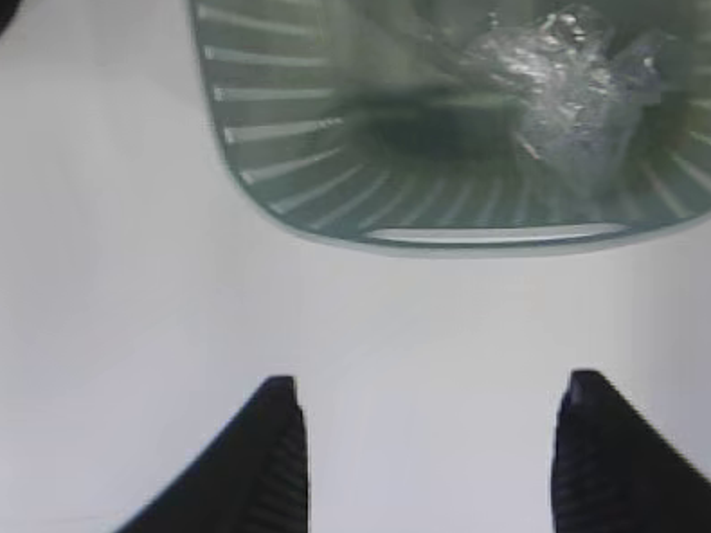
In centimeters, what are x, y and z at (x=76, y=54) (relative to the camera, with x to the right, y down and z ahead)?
(-10.6, -8.1, 34.7)

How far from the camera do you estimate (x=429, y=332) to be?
326 mm

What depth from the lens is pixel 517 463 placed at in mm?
324

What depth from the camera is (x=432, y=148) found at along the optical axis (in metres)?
0.315

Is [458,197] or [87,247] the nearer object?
[458,197]

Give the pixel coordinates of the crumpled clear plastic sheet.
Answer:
[560,81]

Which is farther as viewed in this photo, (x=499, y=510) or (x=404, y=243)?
(x=499, y=510)

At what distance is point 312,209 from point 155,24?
0.129 meters

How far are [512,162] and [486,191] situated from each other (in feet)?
0.093

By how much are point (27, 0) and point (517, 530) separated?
272 millimetres

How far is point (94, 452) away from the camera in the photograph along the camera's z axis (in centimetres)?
36.9

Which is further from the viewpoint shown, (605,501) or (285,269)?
(285,269)

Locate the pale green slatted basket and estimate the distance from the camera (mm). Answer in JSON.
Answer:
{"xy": [222, 85], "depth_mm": 246}

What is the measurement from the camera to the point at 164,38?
1.103 feet

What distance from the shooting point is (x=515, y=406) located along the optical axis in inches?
12.66

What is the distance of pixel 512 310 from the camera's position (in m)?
0.317

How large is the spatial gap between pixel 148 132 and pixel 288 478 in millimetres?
261

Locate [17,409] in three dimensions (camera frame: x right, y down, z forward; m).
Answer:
(-0.135, 0.057, 0.375)

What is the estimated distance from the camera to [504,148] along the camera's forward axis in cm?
30.7
